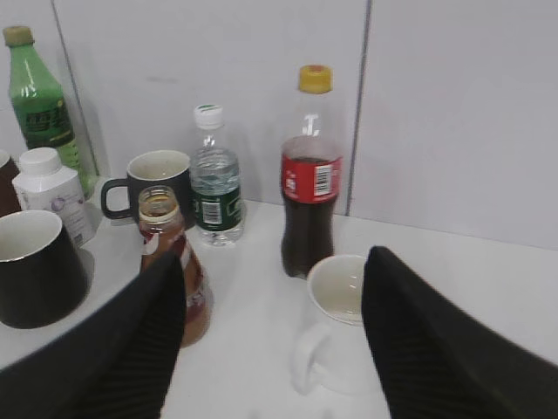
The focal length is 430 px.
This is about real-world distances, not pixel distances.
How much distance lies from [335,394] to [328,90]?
256 mm

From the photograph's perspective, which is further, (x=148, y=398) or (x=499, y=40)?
(x=499, y=40)

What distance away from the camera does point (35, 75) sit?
492mm

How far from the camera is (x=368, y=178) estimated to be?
20.26 inches

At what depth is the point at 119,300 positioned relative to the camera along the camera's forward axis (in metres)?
0.090

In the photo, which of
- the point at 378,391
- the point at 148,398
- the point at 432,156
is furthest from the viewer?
the point at 432,156

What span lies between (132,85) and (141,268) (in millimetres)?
294

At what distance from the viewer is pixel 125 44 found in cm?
51.1

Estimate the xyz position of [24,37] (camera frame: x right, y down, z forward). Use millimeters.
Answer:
(-281, -171, 474)

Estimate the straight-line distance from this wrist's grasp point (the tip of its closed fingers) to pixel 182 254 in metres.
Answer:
0.233

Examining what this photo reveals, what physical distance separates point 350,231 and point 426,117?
6.39 inches

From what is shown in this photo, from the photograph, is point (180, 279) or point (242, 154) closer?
point (180, 279)

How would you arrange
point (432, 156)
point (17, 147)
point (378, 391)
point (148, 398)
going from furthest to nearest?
point (17, 147) → point (432, 156) → point (378, 391) → point (148, 398)

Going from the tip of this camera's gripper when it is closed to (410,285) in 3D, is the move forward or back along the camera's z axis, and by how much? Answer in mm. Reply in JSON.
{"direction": "back", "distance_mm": 25}

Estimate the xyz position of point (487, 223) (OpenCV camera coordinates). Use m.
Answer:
(0.241, 0.035, 0.502)

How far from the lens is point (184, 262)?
34.1 cm

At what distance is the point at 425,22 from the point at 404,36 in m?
0.022

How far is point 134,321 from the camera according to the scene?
8.3cm

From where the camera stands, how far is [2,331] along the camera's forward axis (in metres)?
0.400

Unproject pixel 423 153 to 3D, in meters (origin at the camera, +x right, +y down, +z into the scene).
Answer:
(0.158, -0.045, 0.476)

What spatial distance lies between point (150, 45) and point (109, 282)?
10.75 inches

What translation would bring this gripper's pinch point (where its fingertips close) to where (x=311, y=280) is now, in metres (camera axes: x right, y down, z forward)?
(0.026, 0.046, 0.228)

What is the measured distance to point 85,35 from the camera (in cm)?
52.1

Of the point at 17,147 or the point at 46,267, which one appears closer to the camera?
the point at 46,267

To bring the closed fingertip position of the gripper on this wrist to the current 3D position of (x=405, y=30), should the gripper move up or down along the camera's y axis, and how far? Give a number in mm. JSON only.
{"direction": "up", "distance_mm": 181}

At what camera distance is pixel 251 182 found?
578mm

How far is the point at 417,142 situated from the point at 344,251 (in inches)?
5.79
